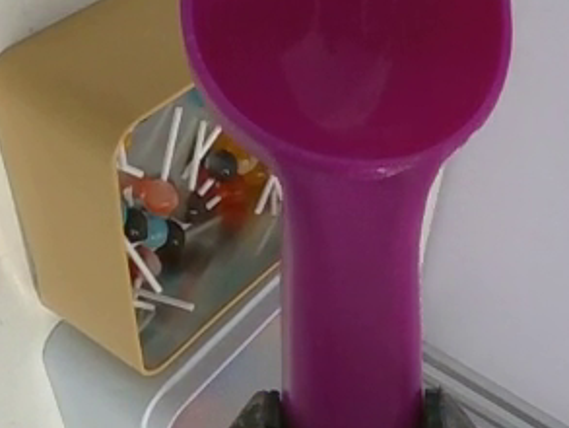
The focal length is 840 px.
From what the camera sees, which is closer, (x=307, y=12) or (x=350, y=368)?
(x=350, y=368)

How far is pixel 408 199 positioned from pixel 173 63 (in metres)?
0.138

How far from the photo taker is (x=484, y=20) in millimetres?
149

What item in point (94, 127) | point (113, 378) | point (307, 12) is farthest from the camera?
point (113, 378)

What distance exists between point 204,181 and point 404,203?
232 mm

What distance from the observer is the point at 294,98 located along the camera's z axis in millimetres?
146

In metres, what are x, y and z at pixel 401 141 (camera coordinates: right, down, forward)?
(0.019, -0.012, 0.137)

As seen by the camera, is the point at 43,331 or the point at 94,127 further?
the point at 43,331

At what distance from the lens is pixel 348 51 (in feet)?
0.504

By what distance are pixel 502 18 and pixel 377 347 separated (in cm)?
6.3

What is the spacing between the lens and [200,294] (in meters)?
0.345

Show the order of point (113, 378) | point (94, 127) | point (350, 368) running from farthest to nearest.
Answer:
point (113, 378) → point (94, 127) → point (350, 368)

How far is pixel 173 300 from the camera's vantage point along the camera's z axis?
1.104 ft

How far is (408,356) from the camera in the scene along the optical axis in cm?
12.8

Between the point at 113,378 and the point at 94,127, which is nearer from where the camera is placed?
the point at 94,127

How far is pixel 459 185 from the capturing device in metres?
0.661

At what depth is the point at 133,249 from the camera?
0.319m

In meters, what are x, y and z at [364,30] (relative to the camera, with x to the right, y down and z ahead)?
(0.015, -0.033, 0.154)

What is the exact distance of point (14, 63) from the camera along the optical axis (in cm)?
25.3

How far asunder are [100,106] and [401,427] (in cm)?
14.7

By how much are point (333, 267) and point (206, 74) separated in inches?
1.52

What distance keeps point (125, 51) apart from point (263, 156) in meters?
0.134

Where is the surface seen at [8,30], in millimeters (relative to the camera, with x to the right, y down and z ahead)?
(-78, -51, 253)
